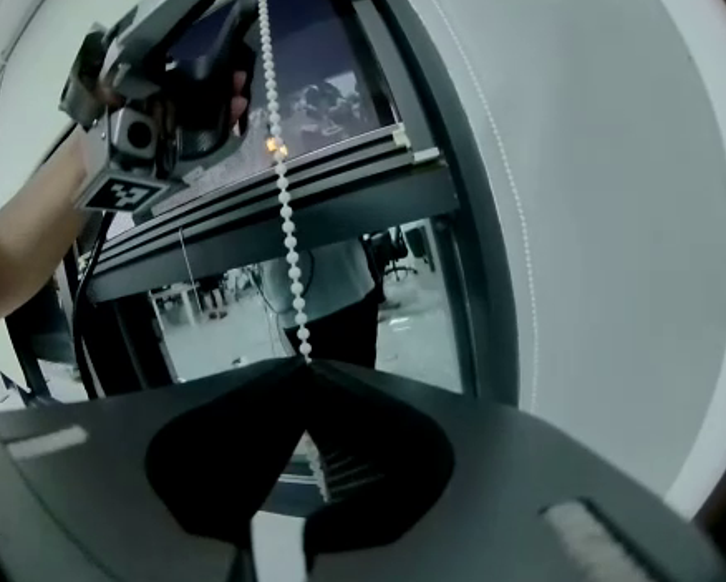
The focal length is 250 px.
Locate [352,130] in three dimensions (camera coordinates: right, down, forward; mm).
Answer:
(-8, -221, 303)

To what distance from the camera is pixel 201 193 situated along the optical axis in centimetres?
34.1

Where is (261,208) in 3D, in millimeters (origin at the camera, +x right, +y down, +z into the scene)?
(-144, -117, 323)

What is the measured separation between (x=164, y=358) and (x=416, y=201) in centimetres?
86.5

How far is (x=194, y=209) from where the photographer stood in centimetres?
33.9

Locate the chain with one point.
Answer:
[280,184]

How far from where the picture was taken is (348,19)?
0.25 meters

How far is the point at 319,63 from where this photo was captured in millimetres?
279

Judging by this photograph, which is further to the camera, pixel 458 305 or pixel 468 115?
pixel 458 305

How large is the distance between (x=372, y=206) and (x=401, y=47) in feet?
0.75

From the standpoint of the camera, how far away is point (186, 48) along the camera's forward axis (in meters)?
0.28

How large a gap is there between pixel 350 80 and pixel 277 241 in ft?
0.87

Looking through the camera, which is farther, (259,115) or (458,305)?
(458,305)

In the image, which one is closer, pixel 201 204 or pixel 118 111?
pixel 118 111

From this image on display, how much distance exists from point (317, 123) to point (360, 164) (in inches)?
3.79

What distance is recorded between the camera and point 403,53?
0.25 m

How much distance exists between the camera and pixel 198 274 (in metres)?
0.37

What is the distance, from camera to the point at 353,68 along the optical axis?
0.911 ft
